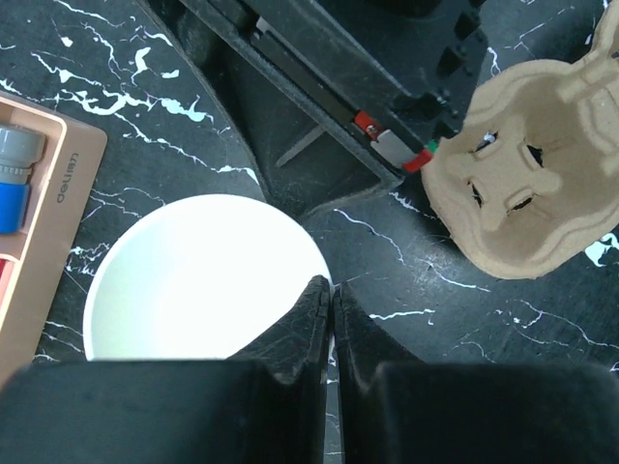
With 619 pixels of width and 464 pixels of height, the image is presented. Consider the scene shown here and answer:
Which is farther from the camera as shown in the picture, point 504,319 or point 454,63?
point 504,319

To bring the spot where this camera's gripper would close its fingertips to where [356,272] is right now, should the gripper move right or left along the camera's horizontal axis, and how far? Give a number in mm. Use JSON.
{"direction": "right", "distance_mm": 23}

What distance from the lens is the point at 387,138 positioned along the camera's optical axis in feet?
0.302

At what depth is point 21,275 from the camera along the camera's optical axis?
0.811 ft

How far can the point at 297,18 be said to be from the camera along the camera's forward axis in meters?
0.080

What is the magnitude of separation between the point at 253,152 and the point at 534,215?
0.594 feet

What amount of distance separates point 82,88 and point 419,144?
26.1 centimetres

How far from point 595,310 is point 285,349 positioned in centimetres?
27.1

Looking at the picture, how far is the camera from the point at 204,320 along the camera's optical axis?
172 mm

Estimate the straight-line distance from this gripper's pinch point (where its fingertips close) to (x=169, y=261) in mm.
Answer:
62

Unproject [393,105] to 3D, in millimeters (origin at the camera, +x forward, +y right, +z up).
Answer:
(85, 17, 26)

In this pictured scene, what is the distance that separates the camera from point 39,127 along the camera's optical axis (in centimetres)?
27.3

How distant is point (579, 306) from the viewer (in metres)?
0.267

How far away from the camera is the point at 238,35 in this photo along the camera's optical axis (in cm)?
9.5

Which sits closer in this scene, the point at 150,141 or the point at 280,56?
the point at 280,56

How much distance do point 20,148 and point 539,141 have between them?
30.8cm

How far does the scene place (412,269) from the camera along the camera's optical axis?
0.272 metres

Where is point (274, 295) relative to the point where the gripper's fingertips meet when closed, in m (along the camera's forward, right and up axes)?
(0.025, -0.022, -0.007)

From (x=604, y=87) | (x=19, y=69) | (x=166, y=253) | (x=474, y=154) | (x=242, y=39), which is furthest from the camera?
(x=19, y=69)

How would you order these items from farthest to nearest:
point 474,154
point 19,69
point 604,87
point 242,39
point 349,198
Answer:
point 19,69 → point 474,154 → point 604,87 → point 349,198 → point 242,39

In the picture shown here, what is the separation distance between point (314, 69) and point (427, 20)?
0.027 meters

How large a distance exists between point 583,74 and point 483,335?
6.61 inches

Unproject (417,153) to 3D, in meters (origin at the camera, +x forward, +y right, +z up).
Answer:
(0.091, 0.024, 0.017)

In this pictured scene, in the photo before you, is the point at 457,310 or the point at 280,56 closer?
the point at 280,56

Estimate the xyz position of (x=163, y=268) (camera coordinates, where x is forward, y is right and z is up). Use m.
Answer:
(0.162, -0.055, -0.014)

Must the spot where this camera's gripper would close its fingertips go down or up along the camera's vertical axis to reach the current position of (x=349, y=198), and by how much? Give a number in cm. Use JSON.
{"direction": "up", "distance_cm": 3.0}

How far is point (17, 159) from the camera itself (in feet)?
0.835
